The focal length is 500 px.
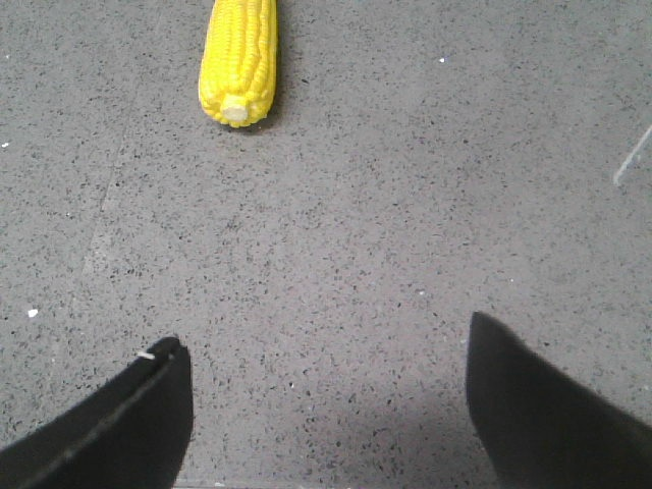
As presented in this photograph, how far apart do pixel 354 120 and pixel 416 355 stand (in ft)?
0.560

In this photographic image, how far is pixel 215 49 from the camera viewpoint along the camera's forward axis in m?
0.333

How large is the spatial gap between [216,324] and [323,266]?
0.069 meters

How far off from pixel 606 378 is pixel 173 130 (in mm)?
304

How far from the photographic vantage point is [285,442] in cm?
24.8

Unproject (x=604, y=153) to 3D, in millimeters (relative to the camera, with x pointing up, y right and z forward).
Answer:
(53, 189, 339)

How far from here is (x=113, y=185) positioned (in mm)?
326

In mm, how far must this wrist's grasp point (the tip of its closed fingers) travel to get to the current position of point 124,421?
49

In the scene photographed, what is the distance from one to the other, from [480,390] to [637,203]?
271 millimetres

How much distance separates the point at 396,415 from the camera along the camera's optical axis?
0.835ft

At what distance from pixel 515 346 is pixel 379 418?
0.169 metres

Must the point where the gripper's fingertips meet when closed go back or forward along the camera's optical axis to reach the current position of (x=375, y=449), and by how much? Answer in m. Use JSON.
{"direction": "forward", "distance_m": 0.130}

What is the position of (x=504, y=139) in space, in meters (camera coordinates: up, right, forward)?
(0.064, 0.125, 0.346)

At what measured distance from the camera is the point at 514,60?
386 millimetres

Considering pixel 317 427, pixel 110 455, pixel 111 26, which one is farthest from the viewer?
pixel 111 26

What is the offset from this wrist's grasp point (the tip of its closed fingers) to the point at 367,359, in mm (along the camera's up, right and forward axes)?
(-36, 21, 152)

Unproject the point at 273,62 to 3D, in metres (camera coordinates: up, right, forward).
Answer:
(0.116, -0.033, 0.342)

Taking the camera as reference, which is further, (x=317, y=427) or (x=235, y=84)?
(x=235, y=84)

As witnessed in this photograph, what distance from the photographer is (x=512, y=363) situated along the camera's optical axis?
0.309 feet

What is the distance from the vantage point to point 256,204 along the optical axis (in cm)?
32.0

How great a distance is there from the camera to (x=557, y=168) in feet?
1.092

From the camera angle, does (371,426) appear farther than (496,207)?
No

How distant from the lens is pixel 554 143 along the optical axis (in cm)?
34.4

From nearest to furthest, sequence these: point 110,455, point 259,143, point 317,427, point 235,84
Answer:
point 110,455 < point 317,427 < point 235,84 < point 259,143

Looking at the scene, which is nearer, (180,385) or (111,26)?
(180,385)

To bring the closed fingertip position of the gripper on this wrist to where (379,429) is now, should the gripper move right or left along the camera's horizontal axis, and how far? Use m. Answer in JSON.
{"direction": "right", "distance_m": 0.025}

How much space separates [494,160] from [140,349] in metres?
0.249
